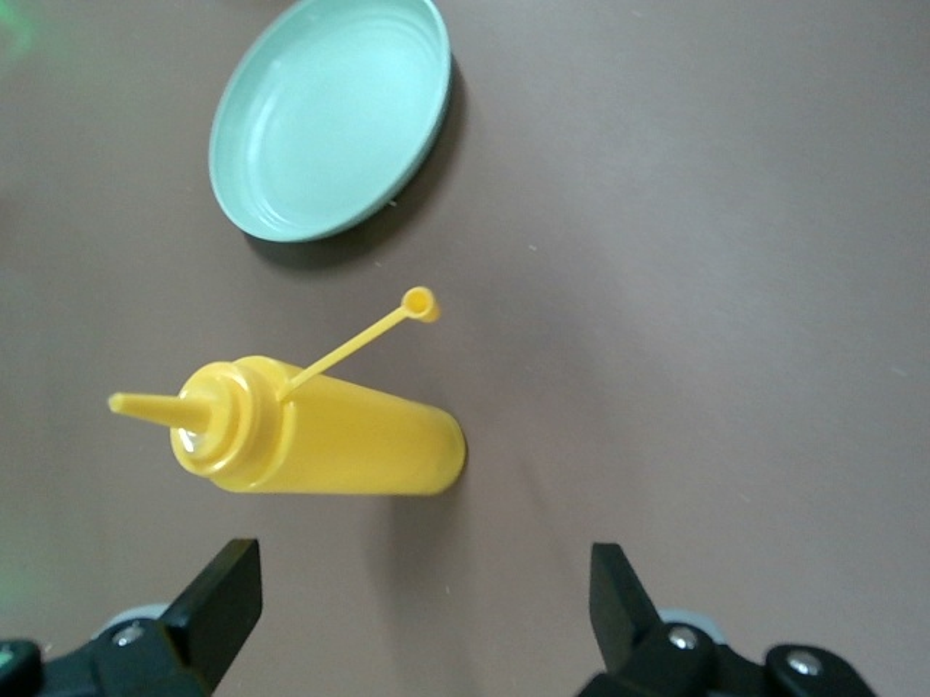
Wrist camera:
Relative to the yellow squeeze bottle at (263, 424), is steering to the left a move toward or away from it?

toward

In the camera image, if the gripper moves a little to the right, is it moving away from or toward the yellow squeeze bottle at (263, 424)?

away from

